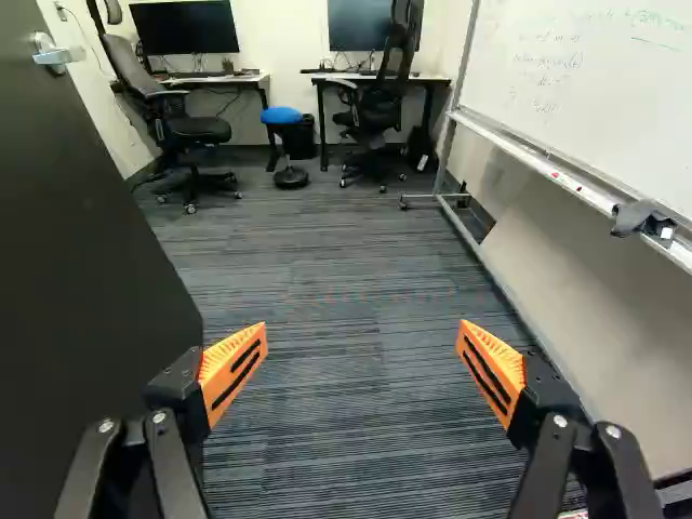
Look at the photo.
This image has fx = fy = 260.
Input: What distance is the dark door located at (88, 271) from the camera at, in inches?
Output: Roughly 21.5 in.
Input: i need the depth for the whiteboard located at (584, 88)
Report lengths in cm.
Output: Somewhere near 78.1 cm.
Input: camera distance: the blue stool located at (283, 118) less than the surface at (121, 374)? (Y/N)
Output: N
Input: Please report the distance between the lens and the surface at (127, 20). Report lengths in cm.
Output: About 203.2 cm from the camera.
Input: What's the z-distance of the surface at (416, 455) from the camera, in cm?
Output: Its depth is about 82.8 cm.
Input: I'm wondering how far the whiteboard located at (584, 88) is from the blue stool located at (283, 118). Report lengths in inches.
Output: About 69.0 in, straight-line.
